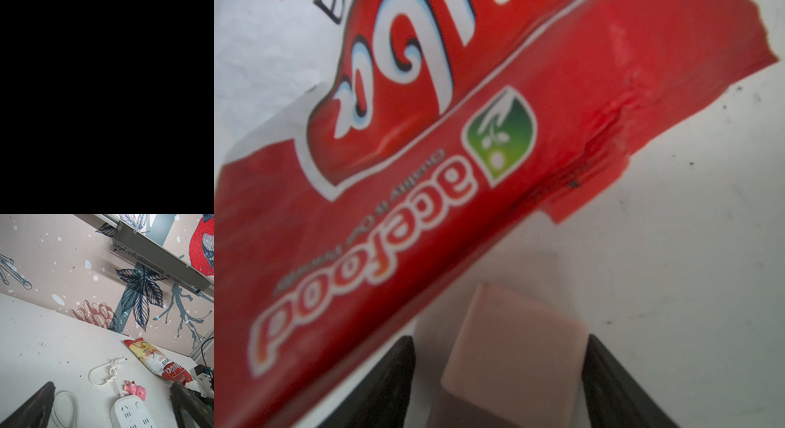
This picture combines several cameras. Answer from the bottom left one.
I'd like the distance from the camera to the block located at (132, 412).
291 millimeters
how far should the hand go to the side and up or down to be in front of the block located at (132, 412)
52 millimeters right, 232 millimeters down
